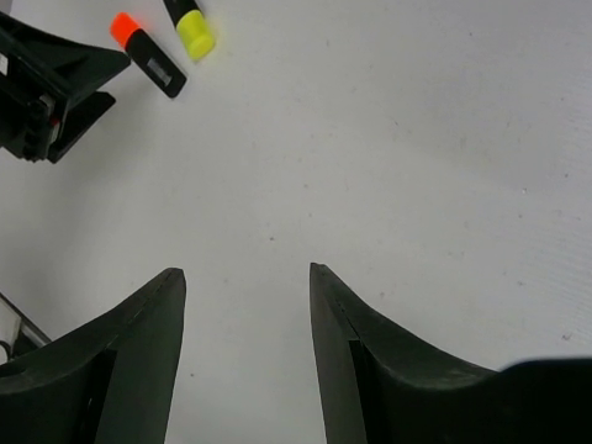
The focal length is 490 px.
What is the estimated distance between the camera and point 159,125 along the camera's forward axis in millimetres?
429

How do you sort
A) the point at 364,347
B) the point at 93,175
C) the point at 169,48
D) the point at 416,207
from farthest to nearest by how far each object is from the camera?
the point at 93,175
the point at 169,48
the point at 416,207
the point at 364,347

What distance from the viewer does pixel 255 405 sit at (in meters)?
0.374

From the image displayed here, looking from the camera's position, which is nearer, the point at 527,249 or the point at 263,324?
the point at 527,249

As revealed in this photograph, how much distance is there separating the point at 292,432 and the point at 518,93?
27.1cm

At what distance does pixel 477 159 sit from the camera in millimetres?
292

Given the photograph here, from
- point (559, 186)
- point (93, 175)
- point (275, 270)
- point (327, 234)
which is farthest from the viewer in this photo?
point (93, 175)

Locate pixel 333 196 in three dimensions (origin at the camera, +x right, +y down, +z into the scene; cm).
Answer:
(2.6, -1.8, 34.1)

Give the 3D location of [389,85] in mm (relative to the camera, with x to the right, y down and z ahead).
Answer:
(60, -89, 320)

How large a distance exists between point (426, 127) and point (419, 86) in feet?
0.086

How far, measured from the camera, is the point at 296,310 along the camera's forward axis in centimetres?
35.6

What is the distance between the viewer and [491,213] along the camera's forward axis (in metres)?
0.288

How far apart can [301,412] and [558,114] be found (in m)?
0.254

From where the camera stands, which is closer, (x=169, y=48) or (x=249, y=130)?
(x=249, y=130)

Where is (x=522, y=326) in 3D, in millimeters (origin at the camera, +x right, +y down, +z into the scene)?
(126, 58, 281)

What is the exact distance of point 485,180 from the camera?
0.290m

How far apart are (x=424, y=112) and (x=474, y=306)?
0.397ft

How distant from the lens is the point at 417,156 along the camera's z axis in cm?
31.0

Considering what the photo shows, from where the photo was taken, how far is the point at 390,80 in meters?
0.319

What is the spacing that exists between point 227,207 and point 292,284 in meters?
0.084

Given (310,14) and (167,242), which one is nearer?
(310,14)

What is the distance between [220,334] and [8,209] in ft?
1.147

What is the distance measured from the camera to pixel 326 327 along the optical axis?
116mm
